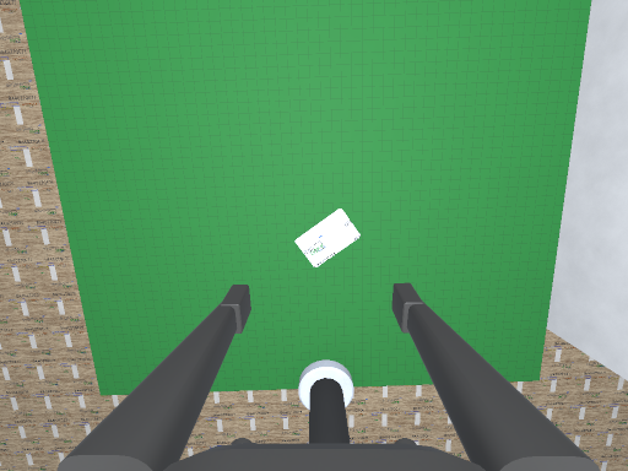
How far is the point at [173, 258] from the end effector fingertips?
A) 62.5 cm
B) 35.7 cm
B) 35.7 cm
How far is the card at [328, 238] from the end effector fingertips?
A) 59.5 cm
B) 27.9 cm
B) 27.9 cm
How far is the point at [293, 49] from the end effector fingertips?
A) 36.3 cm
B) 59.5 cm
A) 36.3 cm
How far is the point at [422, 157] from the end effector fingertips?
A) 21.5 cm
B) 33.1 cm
B) 33.1 cm
